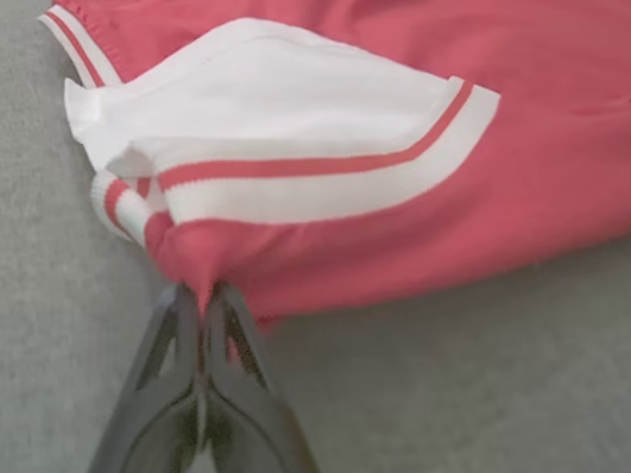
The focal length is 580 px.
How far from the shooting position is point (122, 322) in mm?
140

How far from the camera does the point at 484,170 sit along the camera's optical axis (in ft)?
0.604

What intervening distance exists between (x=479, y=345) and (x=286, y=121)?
0.084 metres

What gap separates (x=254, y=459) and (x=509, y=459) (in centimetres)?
9.7

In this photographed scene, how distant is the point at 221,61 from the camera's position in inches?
7.94

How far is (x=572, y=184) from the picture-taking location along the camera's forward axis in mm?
197

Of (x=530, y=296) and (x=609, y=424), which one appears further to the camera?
(x=530, y=296)

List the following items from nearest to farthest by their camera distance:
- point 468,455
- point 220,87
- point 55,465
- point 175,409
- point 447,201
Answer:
point 175,409
point 55,465
point 468,455
point 447,201
point 220,87

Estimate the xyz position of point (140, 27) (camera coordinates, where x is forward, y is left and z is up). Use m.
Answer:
(0.229, 0.071, 0.085)

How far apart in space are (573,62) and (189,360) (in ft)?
0.798

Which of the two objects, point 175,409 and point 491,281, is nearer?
point 175,409

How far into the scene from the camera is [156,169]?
14.2cm

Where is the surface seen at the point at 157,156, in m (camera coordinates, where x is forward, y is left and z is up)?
(0.142, 0.039, 0.020)

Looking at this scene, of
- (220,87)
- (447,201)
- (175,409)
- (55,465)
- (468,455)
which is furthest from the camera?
(220,87)

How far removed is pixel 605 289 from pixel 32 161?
7.29 inches

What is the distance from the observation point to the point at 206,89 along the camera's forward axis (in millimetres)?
191

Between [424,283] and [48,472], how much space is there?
104 mm

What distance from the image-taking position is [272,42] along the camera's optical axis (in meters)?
0.210

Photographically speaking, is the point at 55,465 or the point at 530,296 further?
the point at 530,296

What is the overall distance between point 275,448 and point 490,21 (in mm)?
263

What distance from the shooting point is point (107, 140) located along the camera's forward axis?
173mm

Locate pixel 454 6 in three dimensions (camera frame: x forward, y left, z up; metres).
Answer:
(0.300, -0.065, 0.111)

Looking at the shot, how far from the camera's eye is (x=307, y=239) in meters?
0.140
